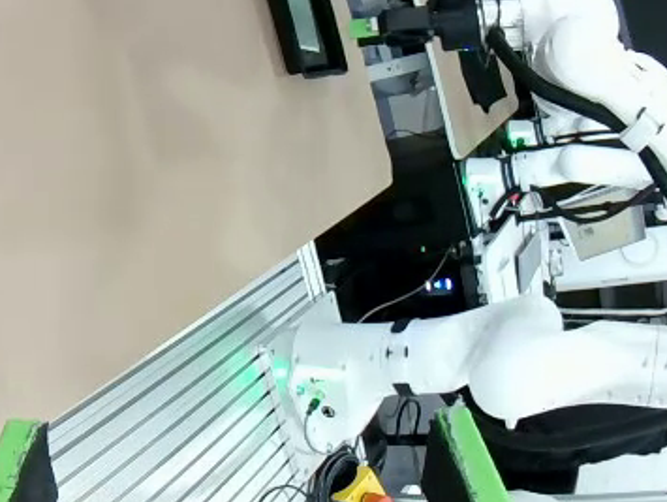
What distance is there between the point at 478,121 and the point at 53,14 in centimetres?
185.0

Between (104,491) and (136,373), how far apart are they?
14.4cm

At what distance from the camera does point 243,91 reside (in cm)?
74.9

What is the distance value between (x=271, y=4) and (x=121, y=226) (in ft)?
1.351

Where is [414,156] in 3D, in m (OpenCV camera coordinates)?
(0.254, -0.289, 2.096)

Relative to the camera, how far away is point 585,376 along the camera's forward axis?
80.9cm

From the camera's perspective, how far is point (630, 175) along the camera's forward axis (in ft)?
5.943

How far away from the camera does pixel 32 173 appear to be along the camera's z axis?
1.559 ft

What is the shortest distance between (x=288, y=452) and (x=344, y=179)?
41.9 centimetres

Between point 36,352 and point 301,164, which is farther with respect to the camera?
point 301,164

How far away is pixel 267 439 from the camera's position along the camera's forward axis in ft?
3.183

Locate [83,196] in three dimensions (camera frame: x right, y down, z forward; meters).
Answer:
(-0.200, -0.044, 0.520)

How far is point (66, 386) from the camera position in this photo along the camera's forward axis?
1.579 feet

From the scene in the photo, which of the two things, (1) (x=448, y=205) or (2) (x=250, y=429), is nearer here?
(2) (x=250, y=429)

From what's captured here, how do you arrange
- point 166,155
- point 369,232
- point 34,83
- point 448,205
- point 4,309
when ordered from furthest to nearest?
point 369,232, point 448,205, point 166,155, point 34,83, point 4,309

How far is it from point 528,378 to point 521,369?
15 mm

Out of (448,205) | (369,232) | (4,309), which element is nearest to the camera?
(4,309)

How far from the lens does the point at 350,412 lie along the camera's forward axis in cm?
102.6

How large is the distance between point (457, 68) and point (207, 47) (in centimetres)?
147.7

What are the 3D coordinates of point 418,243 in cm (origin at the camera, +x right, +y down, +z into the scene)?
(27.0, -2.3, 215.6)

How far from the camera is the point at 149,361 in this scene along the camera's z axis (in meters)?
0.778

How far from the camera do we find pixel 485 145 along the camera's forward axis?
2.428 m

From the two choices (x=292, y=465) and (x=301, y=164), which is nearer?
(x=301, y=164)
